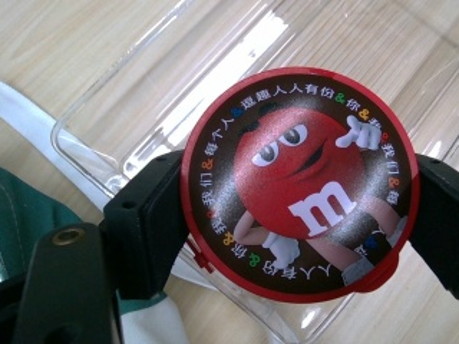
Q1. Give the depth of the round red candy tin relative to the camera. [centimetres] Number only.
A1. 7.3

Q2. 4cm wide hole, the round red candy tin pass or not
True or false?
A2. False.

